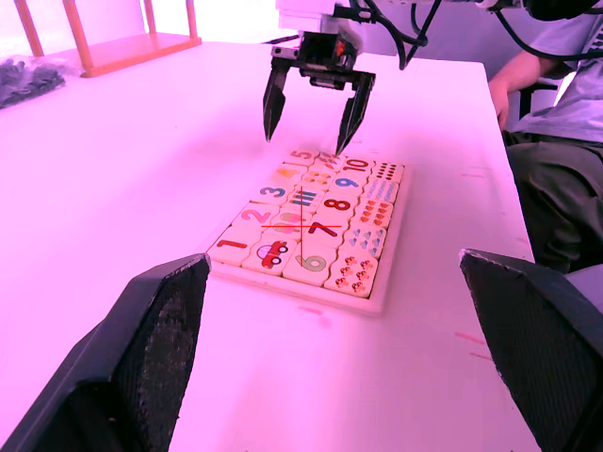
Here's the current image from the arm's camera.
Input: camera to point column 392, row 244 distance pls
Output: 26.1cm
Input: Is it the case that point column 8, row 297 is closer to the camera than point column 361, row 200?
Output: yes
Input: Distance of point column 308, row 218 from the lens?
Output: 28.2cm
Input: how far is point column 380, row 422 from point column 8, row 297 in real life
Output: 21.8cm
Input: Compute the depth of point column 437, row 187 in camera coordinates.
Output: 33.2cm
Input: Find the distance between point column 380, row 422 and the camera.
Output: 16.2cm
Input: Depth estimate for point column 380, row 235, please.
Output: 26.8cm
